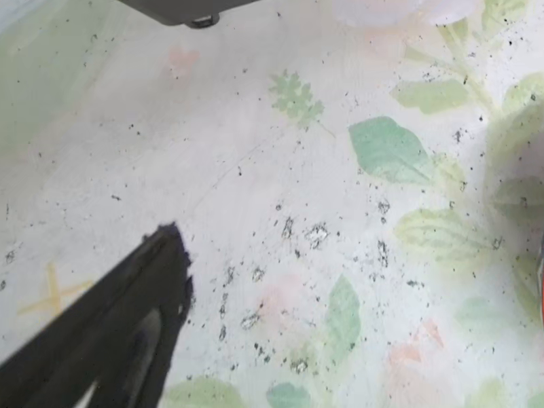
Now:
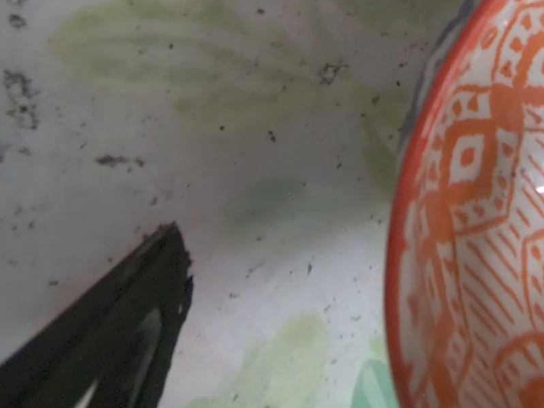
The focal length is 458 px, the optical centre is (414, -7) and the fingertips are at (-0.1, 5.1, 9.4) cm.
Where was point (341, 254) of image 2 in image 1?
[508, 343]
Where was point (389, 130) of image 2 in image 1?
[525, 275]
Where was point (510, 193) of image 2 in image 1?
out of view
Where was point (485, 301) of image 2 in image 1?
out of view
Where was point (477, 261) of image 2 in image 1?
out of view
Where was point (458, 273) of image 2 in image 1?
out of view
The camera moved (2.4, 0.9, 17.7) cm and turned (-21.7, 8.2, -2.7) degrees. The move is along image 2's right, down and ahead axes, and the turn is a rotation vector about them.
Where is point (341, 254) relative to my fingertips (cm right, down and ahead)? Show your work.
Same point in image 1: (508, 343)
Lens distortion: small, but non-square pixels can throw off triangulation
Estimated depth ≈ 11.9 cm
Right of the camera ≈ -1.9 cm
Down from the camera ≈ 6.4 cm
Offset = (right, down, depth) - fingertips = (-1.9, 6.4, 11.9) - (-0.1, 5.1, 9.4) = (-1.8, 1.3, 2.5) cm
Between the fingers? no
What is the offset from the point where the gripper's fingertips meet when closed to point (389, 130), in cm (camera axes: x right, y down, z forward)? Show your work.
Same point in image 1: (525, 275)
Lens distortion: small, but non-square pixels can throw off triangulation
Estimated depth ≈ 11.9 cm
Right of the camera ≈ -0.6 cm
Down from the camera ≈ 3.3 cm
Offset = (right, down, depth) - fingertips = (-0.6, 3.3, 11.9) - (-0.1, 5.1, 9.4) = (-0.5, -1.8, 2.5) cm
Between the fingers? no
